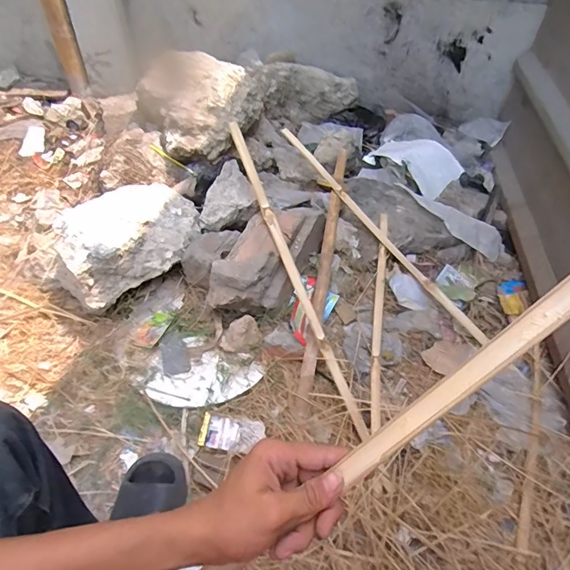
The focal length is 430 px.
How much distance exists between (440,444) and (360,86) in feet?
3.89

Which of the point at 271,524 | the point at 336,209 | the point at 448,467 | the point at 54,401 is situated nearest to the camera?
the point at 271,524

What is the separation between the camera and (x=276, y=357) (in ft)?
3.17

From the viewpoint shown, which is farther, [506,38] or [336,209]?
[506,38]

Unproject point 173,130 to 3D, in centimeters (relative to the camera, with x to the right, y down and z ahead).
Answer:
(-31.2, -43.3, 120.9)

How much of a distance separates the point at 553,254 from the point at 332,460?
0.86 meters

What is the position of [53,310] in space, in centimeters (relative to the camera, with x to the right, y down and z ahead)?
(-55.8, 6.2, 104.4)

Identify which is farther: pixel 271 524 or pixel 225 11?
pixel 225 11

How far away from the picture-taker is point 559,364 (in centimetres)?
89.6

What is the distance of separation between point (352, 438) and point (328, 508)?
0.55m

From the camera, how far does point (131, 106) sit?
1434 millimetres

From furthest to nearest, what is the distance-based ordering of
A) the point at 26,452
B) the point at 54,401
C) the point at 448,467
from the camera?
the point at 54,401 → the point at 448,467 → the point at 26,452

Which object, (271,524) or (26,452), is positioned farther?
(26,452)

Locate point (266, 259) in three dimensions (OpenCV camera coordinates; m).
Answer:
(-0.041, -0.058, 0.966)

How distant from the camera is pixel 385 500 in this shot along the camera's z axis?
0.77 m

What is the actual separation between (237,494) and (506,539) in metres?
0.64

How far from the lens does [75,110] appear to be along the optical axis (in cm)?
156.7

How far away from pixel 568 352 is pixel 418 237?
44.2 centimetres

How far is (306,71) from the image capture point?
4.795 feet

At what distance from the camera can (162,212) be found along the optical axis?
1087 mm

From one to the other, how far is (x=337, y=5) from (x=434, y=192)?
2.176 ft

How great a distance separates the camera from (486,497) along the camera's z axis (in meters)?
0.80

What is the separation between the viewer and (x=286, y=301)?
1.03 metres
